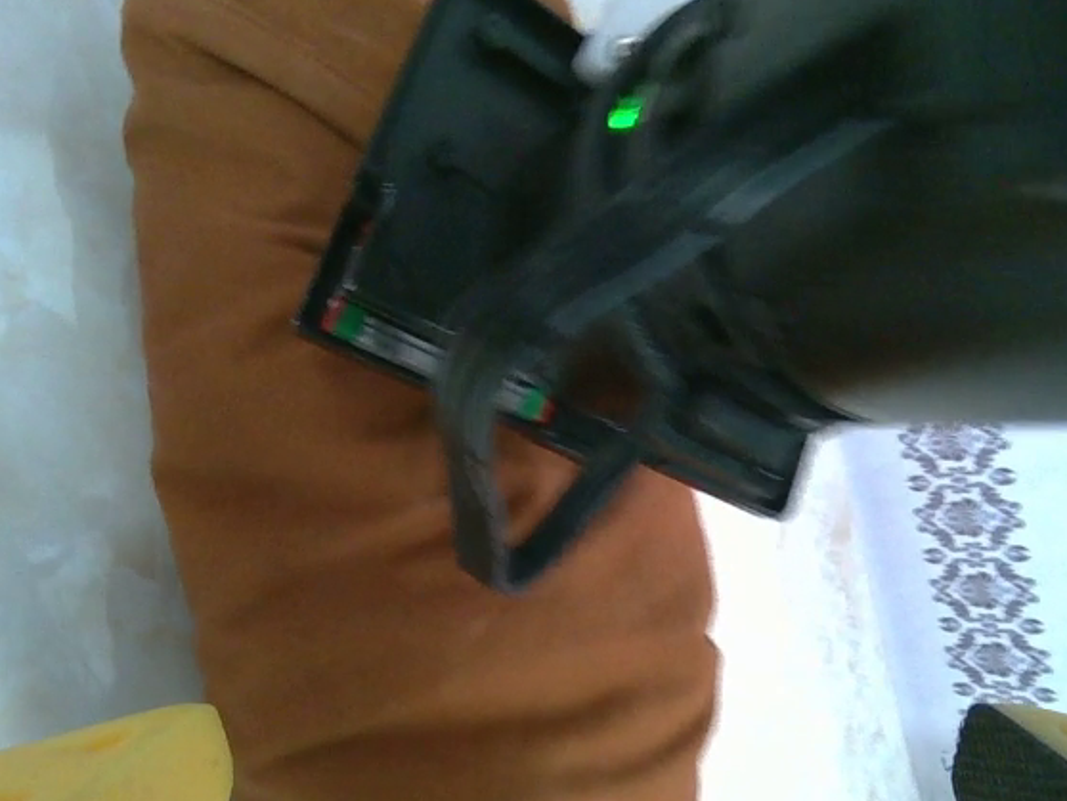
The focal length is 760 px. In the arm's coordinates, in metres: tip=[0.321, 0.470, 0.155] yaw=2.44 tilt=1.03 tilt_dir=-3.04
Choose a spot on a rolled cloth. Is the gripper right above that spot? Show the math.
Rolled cloth: at (423, 624)
Where the gripper would land: (254, 694)
Error right in the picture ≈ 0.021 m
Error up in the picture ≈ 0.014 m
Picture right, in the arm's axes = (cos(yaw), sin(yaw)) = (cos(2.44), sin(2.44)) = (-0.764, 0.645)
Picture up, in the arm's axes = (-sin(yaw), cos(yaw)) = (-0.645, -0.764)
Move = error right × picture right + error up × picture up = 0.021 × (-0.764, 0.645) + 0.014 × (-0.645, -0.764) = (-0.025, 0.003) m
New position = tip + move = (0.321, 0.470) + (-0.025, 0.003) = (0.296, 0.473) m
Length of the move = √((-0.025)² + 0.003²) = 0.025 m
Lined up (within 0.02 m)? 0.025 ≥ 0.02, so no
